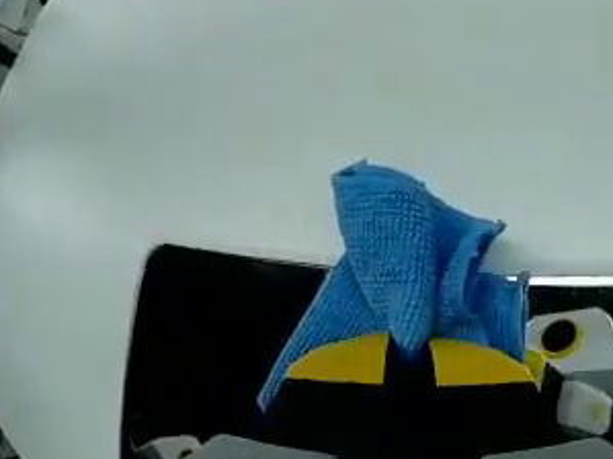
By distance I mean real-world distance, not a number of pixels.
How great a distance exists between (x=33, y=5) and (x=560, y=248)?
4909mm

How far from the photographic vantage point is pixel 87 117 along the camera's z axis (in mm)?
322

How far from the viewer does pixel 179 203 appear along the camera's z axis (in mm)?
223

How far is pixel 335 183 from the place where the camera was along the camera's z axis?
0.12 m

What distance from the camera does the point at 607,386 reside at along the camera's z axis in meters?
0.10

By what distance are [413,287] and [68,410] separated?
25.6 centimetres

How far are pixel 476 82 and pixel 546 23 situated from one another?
0.136ft

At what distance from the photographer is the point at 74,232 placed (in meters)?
0.28

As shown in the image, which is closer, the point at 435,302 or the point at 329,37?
the point at 435,302

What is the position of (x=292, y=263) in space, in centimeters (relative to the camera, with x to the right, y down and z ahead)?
(-0.6, 1.3, 17.0)

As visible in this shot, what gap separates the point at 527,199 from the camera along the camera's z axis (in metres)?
0.13

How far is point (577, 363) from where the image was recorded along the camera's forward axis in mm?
104

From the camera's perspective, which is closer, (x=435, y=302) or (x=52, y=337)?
(x=435, y=302)

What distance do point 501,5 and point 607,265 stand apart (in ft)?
0.39

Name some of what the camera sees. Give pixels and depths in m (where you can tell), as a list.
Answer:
- mirror (218, 353)
- bunched blue cleaning cloth (409, 261): 0.109 m

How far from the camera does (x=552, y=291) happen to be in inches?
4.54

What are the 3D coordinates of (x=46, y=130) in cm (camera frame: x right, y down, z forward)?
(-27.0, -8.4, 37.6)

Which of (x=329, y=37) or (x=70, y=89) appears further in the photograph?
(x=70, y=89)
